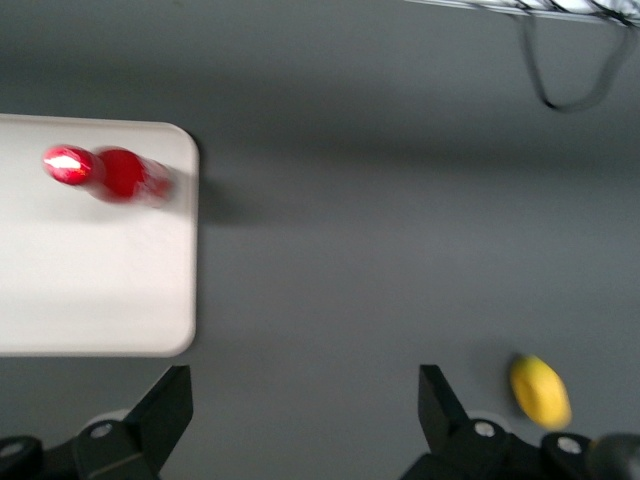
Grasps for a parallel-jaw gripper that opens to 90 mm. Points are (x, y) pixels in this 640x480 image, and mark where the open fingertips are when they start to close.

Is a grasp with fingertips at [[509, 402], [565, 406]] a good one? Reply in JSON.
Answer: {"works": true}

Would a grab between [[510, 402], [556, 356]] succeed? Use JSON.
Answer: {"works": true}

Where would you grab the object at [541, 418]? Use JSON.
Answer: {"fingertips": [[507, 390], [564, 383]]}

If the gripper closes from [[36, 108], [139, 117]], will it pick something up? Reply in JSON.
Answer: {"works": false, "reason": "misses"}

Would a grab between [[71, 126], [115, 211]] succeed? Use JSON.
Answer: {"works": true}

